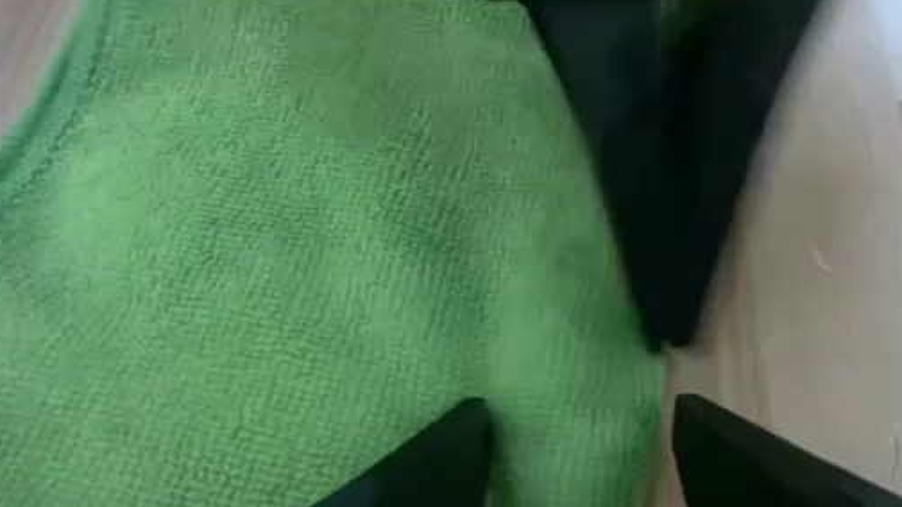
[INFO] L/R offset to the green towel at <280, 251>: Left 6 centimeters.
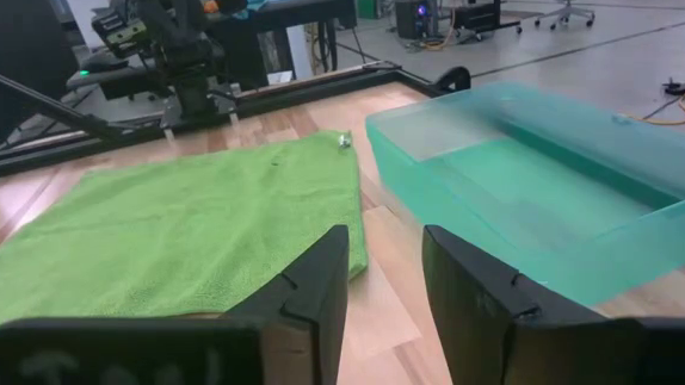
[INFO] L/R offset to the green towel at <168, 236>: Left 19 centimeters.
